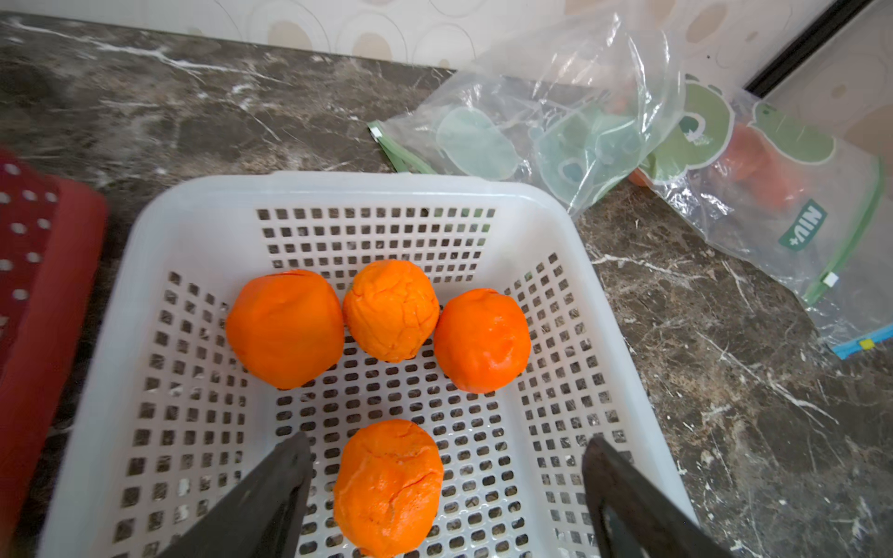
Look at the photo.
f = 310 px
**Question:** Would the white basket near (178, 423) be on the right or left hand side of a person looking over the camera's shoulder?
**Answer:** left

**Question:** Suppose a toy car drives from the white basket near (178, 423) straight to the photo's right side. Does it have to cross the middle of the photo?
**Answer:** yes

